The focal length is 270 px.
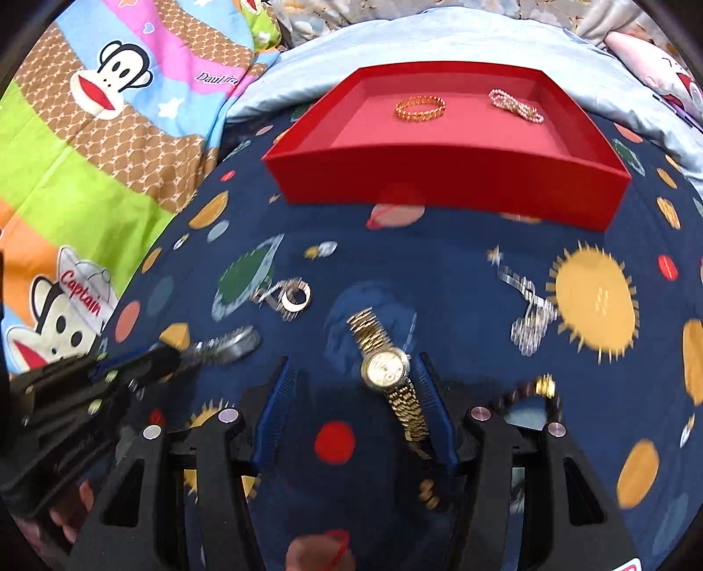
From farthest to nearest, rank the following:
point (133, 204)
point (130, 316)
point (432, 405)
point (133, 204) → point (130, 316) → point (432, 405)

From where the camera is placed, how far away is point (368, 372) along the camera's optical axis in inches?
4.68

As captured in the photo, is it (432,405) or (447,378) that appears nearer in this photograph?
(432,405)

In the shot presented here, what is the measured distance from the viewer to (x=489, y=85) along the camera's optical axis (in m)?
0.228

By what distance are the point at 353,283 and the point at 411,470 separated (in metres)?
0.103

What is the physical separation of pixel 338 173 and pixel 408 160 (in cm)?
4.7

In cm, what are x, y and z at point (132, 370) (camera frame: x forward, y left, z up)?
(10.3, 11.5, -3.9)

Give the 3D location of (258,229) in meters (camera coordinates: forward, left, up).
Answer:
(0.206, 0.076, 0.053)

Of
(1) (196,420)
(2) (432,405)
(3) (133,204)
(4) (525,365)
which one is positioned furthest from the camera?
(3) (133,204)

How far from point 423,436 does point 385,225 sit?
0.407 feet

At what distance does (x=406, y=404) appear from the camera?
0.114 m

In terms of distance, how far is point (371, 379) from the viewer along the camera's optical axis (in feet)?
0.385

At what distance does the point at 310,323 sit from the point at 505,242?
0.122 m

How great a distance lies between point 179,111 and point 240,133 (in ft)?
0.475

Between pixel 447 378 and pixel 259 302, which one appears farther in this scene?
pixel 259 302

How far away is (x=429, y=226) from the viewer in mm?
159

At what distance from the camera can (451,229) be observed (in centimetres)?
15.3

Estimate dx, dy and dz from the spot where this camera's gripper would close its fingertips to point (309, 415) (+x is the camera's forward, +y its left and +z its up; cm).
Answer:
(-0.4, 2.3, -2.3)

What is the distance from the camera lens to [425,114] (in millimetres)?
228

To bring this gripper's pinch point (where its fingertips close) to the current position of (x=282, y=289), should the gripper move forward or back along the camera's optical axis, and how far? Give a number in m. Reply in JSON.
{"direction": "forward", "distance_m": 0.039}

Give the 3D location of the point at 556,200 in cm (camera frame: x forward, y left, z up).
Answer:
(12.0, -12.0, 5.6)

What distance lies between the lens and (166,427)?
14.1 centimetres

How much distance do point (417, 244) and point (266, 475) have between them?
0.154 meters

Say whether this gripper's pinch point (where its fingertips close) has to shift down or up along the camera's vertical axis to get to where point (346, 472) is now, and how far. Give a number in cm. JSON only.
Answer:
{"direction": "down", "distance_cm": 4.5}

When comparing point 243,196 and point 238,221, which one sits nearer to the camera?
point 238,221

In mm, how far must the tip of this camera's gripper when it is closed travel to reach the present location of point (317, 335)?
30

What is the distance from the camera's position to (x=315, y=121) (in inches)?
8.39
